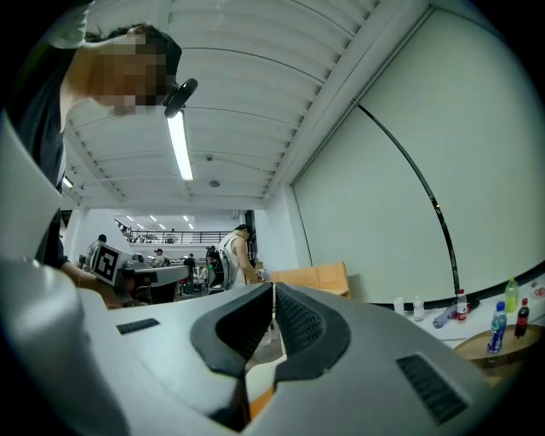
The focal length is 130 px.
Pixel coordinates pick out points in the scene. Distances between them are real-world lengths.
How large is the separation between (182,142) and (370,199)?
2234 mm

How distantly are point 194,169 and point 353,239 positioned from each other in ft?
9.20

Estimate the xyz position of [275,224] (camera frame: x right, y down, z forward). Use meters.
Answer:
(0.005, 0.097, 2.751)

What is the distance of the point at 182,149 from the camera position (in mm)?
1318

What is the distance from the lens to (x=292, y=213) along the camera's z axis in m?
2.26

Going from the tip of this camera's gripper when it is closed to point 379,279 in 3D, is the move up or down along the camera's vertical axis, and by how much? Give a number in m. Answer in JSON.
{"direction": "down", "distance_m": 0.523}

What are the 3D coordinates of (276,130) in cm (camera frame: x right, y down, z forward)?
(1.7, -136.8, 171.9)

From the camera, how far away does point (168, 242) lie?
3.61 metres

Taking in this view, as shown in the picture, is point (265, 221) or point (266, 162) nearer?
point (266, 162)

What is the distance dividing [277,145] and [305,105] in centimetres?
77.4

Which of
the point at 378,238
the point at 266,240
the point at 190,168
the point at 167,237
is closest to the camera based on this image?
the point at 378,238

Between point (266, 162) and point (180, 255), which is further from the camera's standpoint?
point (180, 255)

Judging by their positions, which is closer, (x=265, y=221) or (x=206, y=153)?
(x=206, y=153)

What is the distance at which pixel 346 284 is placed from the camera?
1075 mm

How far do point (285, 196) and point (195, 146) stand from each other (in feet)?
5.85

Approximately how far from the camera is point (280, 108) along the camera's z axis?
139.7 cm

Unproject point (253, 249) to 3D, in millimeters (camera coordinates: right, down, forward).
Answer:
(-840, 1153, 4778)

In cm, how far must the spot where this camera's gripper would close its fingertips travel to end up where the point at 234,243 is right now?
118.1

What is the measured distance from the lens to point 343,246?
1410 mm

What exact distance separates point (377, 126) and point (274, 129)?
4.498ft

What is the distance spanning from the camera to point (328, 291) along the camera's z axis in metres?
1.15

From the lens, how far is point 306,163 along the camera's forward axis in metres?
2.03

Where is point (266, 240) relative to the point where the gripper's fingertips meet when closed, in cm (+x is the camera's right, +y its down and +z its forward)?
(-23.0, 48.4, 316.5)

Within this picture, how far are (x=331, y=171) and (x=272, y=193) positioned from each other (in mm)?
1573

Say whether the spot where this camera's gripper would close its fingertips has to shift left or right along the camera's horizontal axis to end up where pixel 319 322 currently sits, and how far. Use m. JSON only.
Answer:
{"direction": "right", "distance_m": 0.030}

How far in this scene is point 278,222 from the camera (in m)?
2.62

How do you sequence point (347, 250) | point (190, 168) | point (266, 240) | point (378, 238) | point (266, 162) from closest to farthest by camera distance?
point (378, 238)
point (347, 250)
point (190, 168)
point (266, 162)
point (266, 240)
